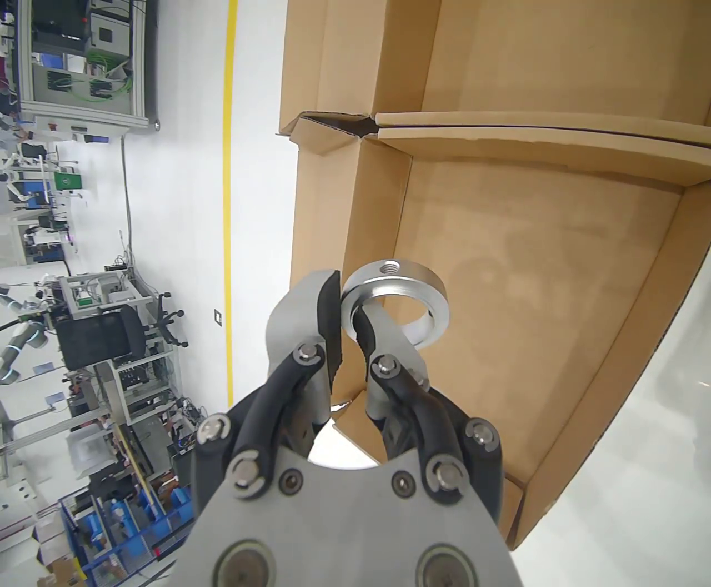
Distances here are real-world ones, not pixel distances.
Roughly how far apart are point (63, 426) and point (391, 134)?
4.678 metres

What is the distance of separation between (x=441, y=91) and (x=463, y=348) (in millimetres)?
244

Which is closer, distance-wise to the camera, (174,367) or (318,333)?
(318,333)

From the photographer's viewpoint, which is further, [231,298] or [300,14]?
[231,298]

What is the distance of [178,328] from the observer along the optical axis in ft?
9.634

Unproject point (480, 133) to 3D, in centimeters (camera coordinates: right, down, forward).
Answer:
(8.6, -10.6, 16.5)

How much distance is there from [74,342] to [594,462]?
3.565 metres

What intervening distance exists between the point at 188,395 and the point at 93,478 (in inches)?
51.25

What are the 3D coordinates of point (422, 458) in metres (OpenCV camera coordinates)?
(0.018, 0.038, 0.062)

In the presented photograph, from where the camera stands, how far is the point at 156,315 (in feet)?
9.705

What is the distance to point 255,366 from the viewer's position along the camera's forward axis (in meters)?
2.039

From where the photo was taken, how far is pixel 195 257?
2.268 meters

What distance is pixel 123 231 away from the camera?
3515mm

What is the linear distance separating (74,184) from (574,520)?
7.557 meters

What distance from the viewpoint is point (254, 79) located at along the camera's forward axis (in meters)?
1.373

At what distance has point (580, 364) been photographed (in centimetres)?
20.7

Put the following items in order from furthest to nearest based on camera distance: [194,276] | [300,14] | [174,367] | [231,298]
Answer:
[174,367] → [194,276] → [231,298] → [300,14]

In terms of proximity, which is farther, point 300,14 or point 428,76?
point 300,14

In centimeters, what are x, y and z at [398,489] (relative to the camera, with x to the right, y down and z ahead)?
(1.2, 4.3, 5.8)

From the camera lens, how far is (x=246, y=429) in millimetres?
68

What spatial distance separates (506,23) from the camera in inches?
7.41

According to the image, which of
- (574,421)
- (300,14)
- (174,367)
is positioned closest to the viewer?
(574,421)

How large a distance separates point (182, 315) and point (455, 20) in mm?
3168
